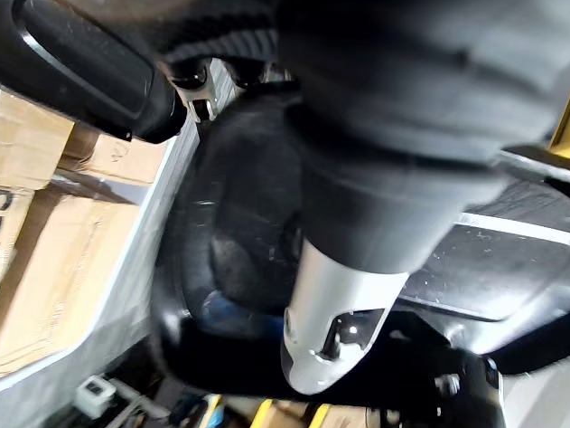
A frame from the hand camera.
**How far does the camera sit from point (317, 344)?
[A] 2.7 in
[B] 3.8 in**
B

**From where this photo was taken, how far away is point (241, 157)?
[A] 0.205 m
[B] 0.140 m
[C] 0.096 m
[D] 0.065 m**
B

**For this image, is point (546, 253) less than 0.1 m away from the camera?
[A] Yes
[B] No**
B

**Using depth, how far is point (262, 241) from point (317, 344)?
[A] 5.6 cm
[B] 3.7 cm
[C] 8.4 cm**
C

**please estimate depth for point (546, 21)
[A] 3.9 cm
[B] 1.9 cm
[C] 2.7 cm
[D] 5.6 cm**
A

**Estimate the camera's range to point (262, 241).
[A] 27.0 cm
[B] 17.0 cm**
B

